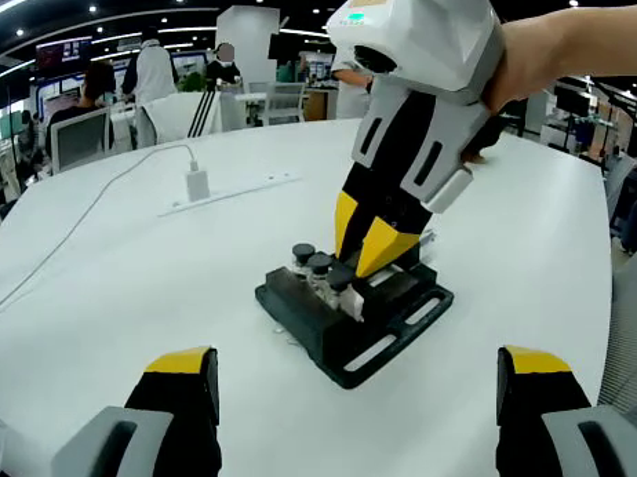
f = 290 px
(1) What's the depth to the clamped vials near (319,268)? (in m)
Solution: 0.220
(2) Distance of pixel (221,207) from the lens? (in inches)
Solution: 18.0
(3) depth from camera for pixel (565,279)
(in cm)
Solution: 28.3
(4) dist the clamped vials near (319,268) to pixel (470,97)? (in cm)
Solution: 15.6
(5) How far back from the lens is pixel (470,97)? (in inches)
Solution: 4.7
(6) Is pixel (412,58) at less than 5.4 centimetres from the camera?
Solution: No
